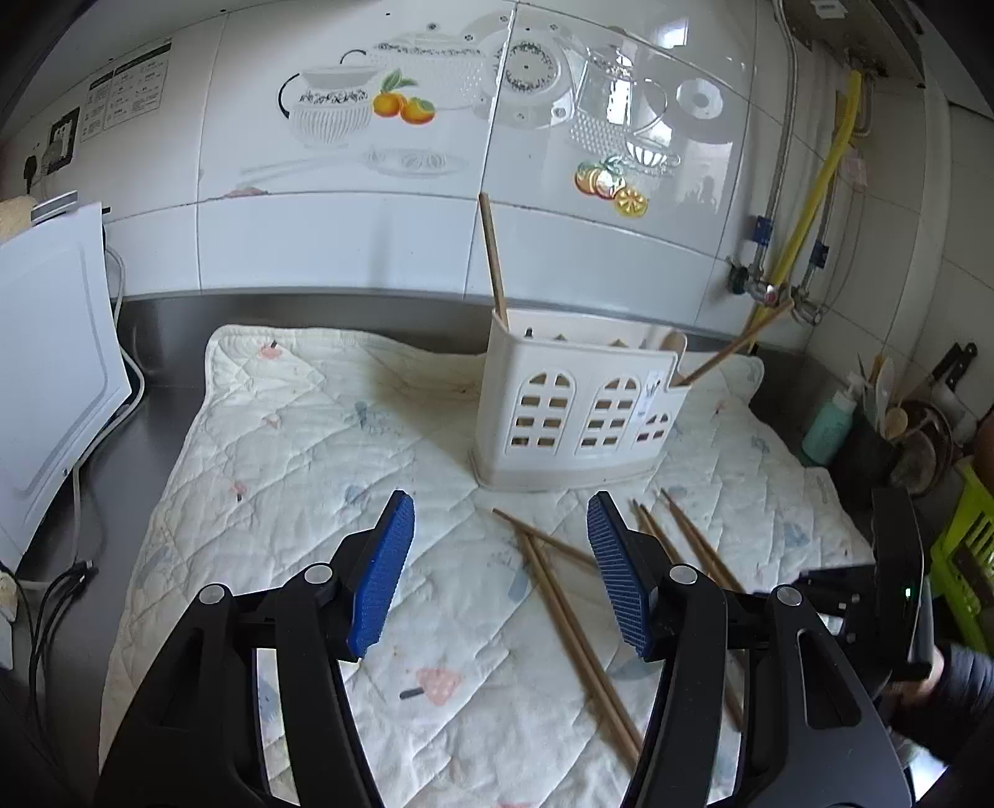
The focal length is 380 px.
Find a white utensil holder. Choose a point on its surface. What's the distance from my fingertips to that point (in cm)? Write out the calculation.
Where the fingertips would meet: pixel (500, 501), depth ~ 13.1 cm
White utensil holder: pixel (581, 402), depth ~ 29.5 cm
Forward = object depth - fingertip depth = 29.5 - 13.1 = 16.4 cm
Right of the fingertips ~ 6.3 cm
Down from the fingertips ~ -3.4 cm
Total distance = sqrt(forward**2 + right**2 + down**2) = sqrt(16.4**2 + 6.3**2 + (-3.4)**2) = 17.9 cm
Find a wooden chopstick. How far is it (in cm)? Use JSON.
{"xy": [598, 685], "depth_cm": 18.4}
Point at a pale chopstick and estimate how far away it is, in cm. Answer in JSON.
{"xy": [733, 346], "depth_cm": 29.7}
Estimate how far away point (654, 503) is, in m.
0.342
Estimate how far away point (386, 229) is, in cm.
36.3
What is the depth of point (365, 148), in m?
0.309
